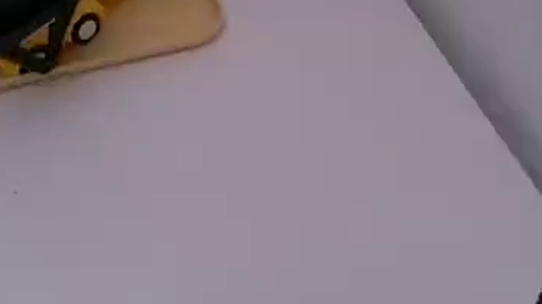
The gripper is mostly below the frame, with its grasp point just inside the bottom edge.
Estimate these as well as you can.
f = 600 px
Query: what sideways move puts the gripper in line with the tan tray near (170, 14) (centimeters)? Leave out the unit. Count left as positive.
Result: +7.4
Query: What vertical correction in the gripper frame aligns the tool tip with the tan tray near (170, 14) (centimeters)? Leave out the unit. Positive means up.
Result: -10.3
